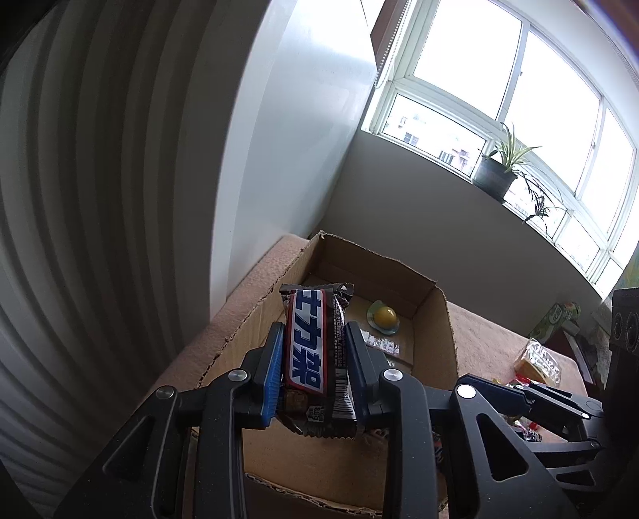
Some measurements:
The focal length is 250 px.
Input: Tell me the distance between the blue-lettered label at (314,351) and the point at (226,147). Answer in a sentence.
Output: A string stretched from the blue-lettered label at (314,351) to the point at (226,147) would measure 12.2 centimeters.
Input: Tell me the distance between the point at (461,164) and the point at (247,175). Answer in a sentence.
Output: A string stretched from the point at (461,164) to the point at (247,175) would measure 154.0 centimeters.
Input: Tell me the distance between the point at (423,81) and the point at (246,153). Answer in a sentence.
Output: A string stretched from the point at (423,81) to the point at (246,153) would measure 148.1 centimeters.
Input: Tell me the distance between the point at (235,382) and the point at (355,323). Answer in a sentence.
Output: A string stretched from the point at (235,382) to the point at (355,323) would measure 6.2 centimeters.
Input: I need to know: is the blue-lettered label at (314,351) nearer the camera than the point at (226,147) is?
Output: yep
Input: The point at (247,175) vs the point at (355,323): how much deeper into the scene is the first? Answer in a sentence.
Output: Relative to the point at (355,323), the point at (247,175) is further back by 7.6 centimeters.
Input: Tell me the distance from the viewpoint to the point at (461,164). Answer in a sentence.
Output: Relative to the camera, the point at (461,164) sits at a depth of 124.4 centimeters.
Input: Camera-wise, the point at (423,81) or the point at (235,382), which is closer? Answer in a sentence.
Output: Of the point at (423,81) and the point at (235,382), the shallower in depth is the point at (235,382).
